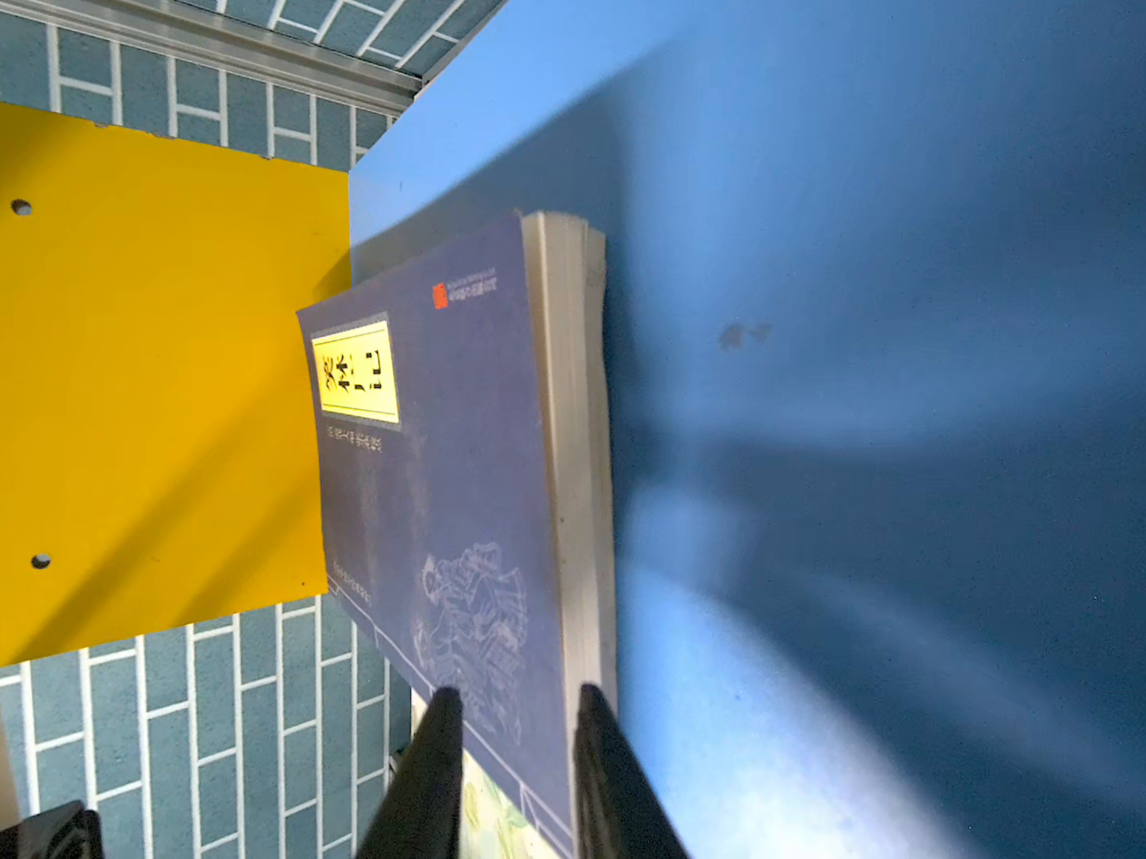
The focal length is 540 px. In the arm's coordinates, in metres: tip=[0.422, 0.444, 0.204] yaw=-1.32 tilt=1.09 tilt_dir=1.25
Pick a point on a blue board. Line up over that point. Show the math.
Blue board: pixel (888, 324)
Spot straight below the gripper: (664, 657)
Error right in the picture ≈ 0.045 m
Error up in the picture ≈ 0.061 m
Picture right, in the arm's axes = (cos(yaw), sin(yaw)) = (cos(-1.32), sin(-1.32)) = (0.248, -0.969)
Picture up, in the arm's axes = (-sin(yaw), cos(yaw)) = (0.969, 0.248)
Move = error right × picture right + error up × picture up = 0.045 × (0.248, -0.969) + 0.061 × (0.969, 0.248) = (0.070, -0.028) m
Target = tip + move = (0.422, 0.444) + (0.070, -0.028) = (0.492, 0.416) m
Length of the move = √(0.070² + (-0.028)²) = 0.075 m
Lined up to begin with (within 0.02 m)? 0.075 ≥ 0.02, so no
